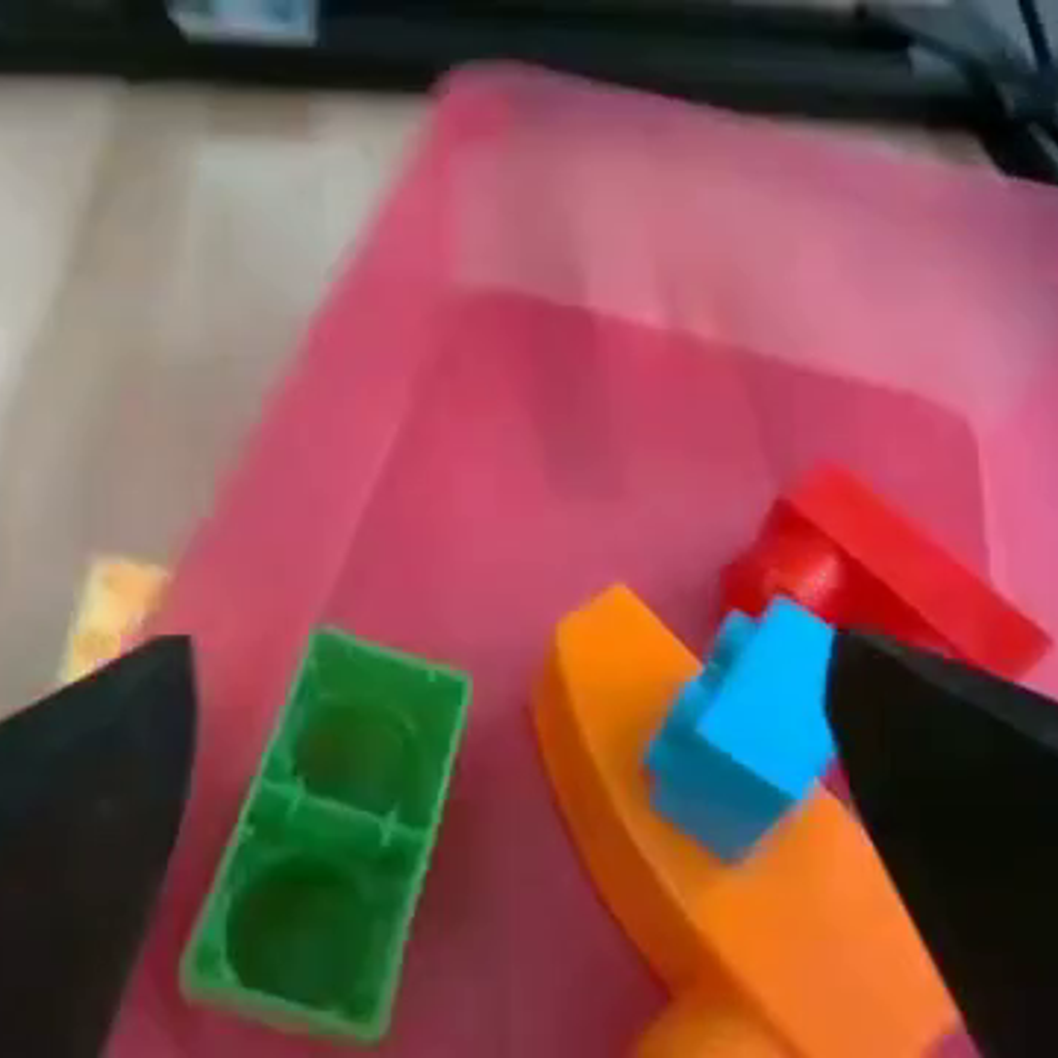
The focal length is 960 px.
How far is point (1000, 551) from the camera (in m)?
0.254
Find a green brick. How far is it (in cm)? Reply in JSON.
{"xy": [327, 847], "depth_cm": 15.6}
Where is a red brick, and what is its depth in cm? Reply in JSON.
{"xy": [877, 574], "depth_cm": 20.8}
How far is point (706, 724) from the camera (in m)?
0.148
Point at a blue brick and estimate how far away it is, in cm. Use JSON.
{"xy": [745, 706], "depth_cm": 15.0}
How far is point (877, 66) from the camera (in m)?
0.378
